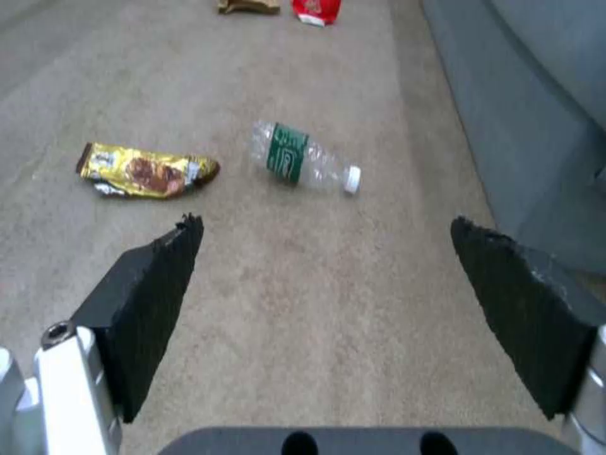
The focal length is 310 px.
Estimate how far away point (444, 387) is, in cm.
34.1
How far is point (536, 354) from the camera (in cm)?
8.5
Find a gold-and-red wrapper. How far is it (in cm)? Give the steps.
Position in the image: (149, 172)
Edge pixels: (77, 165), (206, 182)
Size in the image = sqrt((206 - 77)^2 + (182 - 165)^2) = 130 px
Physical size: about 19.0 cm
Distance from the camera = focal length * physical size / size in the image = 310 * 19.0 / 130 = 45.3 cm
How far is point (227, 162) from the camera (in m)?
0.526
